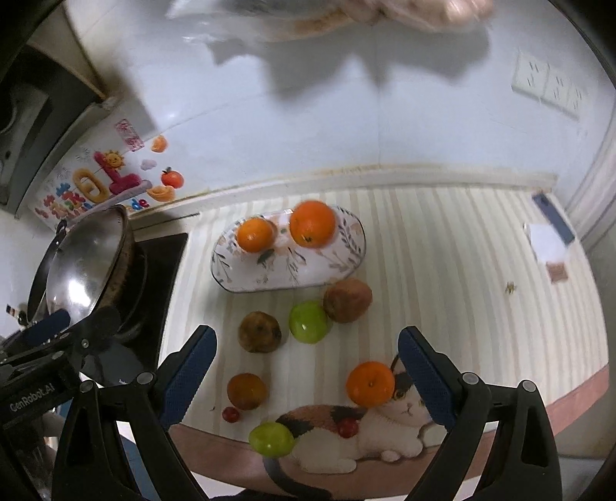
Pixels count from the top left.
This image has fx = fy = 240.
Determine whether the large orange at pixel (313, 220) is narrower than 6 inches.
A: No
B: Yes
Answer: B: Yes
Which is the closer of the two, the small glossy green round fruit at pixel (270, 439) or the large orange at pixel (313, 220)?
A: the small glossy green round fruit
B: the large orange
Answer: A: the small glossy green round fruit
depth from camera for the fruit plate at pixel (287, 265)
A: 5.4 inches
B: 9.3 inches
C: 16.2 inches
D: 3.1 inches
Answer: C: 16.2 inches
